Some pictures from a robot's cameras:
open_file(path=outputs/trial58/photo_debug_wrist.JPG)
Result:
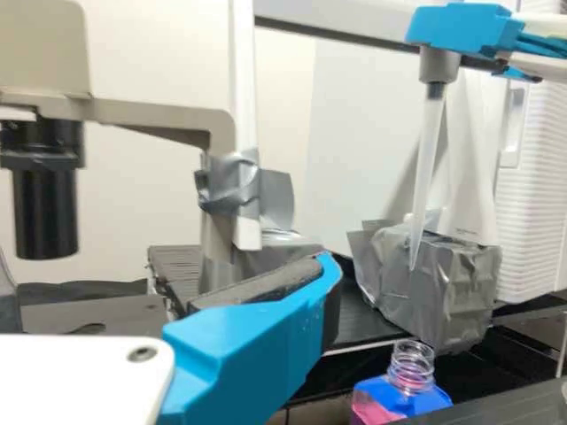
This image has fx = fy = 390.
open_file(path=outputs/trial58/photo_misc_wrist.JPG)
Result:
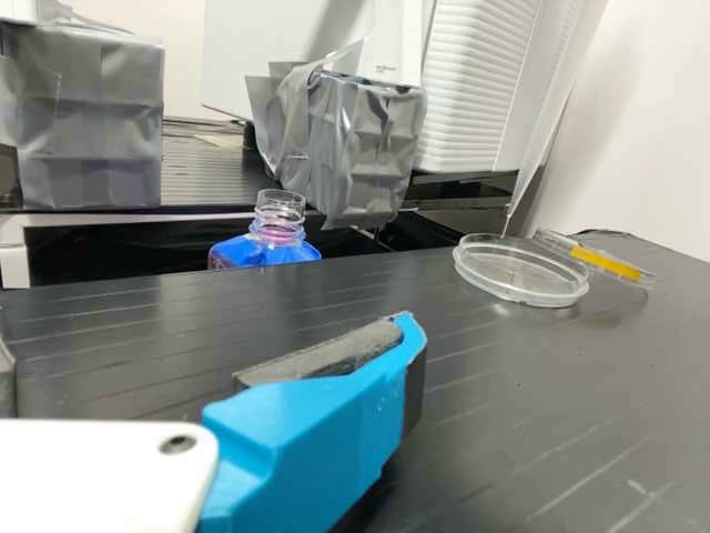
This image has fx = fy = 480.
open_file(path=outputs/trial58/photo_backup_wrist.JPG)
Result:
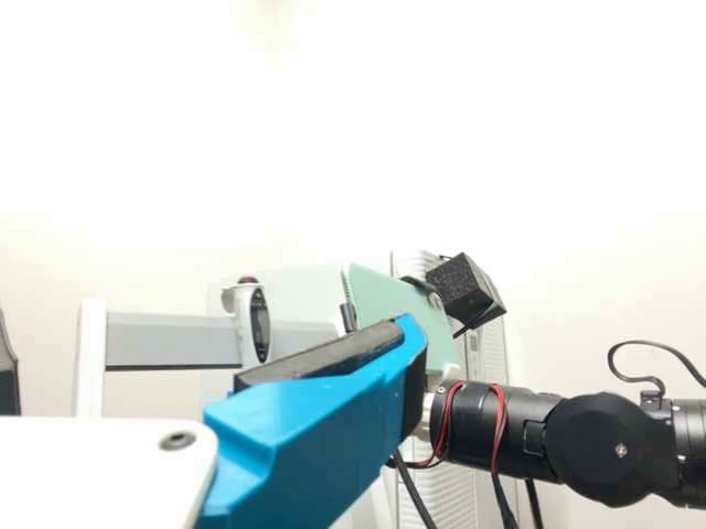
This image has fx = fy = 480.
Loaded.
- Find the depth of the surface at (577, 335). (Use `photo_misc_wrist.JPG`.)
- Maybe 289mm.
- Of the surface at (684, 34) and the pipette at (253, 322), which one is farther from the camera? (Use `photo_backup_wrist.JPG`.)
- The more distant is the surface at (684, 34).
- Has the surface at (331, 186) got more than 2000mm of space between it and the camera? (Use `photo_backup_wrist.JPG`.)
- Nope.
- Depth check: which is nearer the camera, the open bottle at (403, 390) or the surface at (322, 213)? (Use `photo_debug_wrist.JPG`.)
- Closer: the open bottle at (403, 390)
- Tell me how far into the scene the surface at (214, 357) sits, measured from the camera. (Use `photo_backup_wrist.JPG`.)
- Its depth is about 462mm.
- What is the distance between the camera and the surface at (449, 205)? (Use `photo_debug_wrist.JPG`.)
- It's roughly 498mm from the lens.
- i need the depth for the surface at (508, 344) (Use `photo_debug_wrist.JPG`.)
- The surface at (508, 344) sits about 748mm away.
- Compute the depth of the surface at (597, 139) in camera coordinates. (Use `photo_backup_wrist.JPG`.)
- Close to 789mm.
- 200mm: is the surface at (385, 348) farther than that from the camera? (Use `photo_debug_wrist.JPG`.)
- Yep.
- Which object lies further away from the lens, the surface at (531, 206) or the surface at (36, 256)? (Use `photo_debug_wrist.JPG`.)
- The surface at (531, 206) is deeper.
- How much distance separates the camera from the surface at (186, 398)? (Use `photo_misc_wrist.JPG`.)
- Maybe 176mm.
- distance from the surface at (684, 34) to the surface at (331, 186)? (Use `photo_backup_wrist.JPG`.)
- approx 678mm
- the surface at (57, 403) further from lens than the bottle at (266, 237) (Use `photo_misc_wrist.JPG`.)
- Nope.
